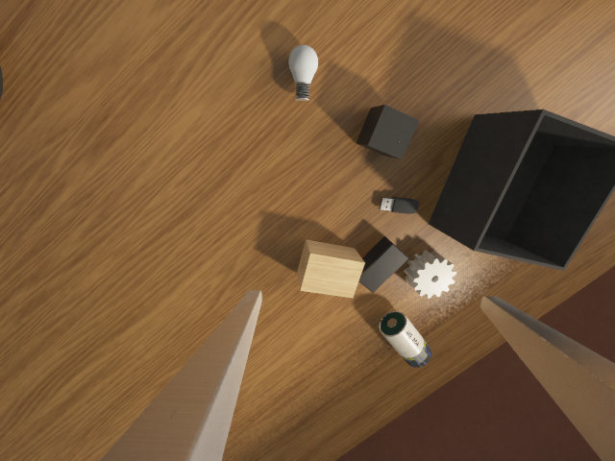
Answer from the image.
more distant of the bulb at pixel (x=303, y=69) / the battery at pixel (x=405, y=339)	the battery
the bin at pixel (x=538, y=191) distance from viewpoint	273 millimetres
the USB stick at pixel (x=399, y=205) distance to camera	260 millimetres
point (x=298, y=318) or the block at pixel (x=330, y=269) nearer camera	the block at pixel (x=330, y=269)
